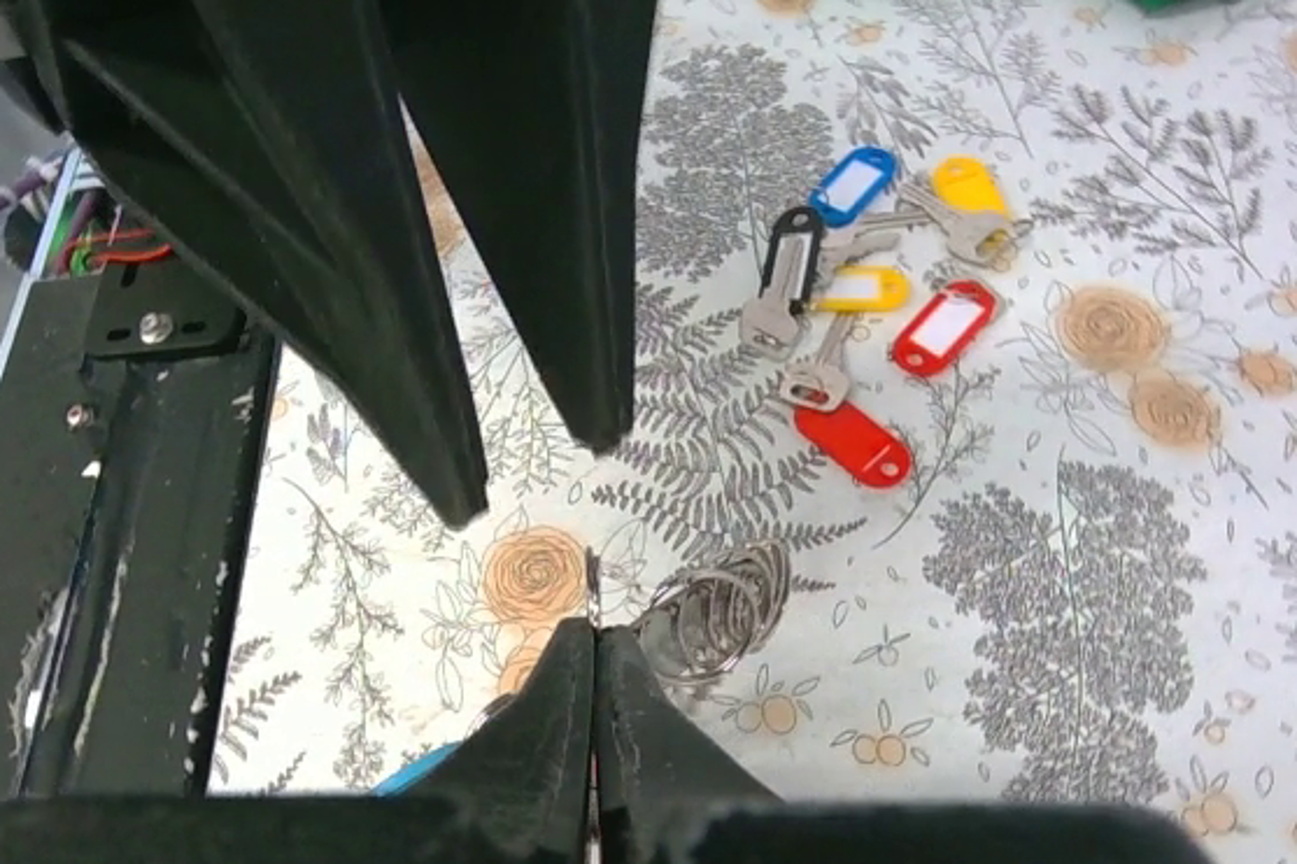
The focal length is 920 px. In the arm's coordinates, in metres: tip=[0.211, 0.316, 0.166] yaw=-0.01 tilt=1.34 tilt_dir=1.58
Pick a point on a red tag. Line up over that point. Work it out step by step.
Red tag: at (855, 441)
Where the gripper would land: (663, 812)
Offset right in the picture ≈ 0.075 m
Offset up in the picture ≈ 0.130 m
Picture right, in the arm's axes = (cos(yaw), sin(yaw)) = (cos(-0.01), sin(-0.01)) = (1.000, -0.010)
Picture up, in the arm's axes = (-sin(yaw), cos(yaw)) = (0.010, 1.000)
Move = offset right × picture right + offset up × picture up = 0.075 × (1.000, -0.010) + 0.130 × (0.010, 1.000) = (0.076, 0.129) m
Target = tip + move = (0.211, 0.316) + (0.076, 0.129) = (0.287, 0.445) m
Distance to move = √(0.076² + 0.129²) = 0.150 m
Lined up already (within 0.02 m)? 0.150 ≥ 0.02, so no
